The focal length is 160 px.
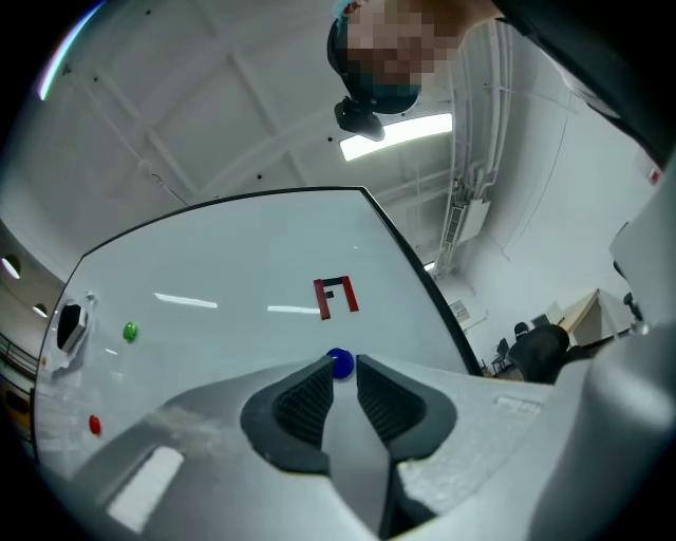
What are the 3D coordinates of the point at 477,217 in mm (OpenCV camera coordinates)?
(2379, -990, 2212)

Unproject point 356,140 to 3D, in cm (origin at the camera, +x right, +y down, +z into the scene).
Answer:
(12.0, -113.8, 112.1)

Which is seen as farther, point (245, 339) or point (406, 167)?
point (406, 167)

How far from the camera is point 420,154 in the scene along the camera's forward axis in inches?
75.05

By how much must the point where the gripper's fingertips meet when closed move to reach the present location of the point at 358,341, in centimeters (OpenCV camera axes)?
(0.9, 2.0, 5.2)

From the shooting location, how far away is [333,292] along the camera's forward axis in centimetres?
19.8

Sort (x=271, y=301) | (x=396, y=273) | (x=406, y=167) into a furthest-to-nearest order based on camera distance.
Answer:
1. (x=406, y=167)
2. (x=396, y=273)
3. (x=271, y=301)

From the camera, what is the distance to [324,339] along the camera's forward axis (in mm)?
160

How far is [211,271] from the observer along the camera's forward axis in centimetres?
19.9

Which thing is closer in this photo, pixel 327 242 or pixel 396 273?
pixel 396 273

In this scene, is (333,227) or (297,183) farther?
(297,183)

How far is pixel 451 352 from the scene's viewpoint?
0.157 metres

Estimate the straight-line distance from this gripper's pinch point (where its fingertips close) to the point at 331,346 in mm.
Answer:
55

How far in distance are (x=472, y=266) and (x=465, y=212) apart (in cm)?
183.6

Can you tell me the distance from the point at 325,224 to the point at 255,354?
0.234m

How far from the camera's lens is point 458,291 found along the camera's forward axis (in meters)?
3.716

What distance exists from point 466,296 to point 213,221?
4.935m

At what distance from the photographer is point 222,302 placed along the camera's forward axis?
17.2 centimetres

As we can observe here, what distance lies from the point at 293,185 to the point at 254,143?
2.528 ft

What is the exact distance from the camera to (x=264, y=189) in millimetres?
2001

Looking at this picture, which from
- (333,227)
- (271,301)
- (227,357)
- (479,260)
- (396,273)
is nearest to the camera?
(227,357)

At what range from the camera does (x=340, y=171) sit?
2.000 meters

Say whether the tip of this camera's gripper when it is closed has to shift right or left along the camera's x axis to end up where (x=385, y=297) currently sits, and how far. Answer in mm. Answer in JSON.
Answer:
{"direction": "right", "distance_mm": 47}

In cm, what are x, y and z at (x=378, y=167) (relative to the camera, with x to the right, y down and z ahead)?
(52.1, -152.3, 201.1)

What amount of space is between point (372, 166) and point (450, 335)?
2.435 metres

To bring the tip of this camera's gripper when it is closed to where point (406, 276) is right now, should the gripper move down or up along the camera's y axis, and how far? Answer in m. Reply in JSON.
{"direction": "up", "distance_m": 0.049}

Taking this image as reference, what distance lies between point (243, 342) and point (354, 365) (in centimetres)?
11.9
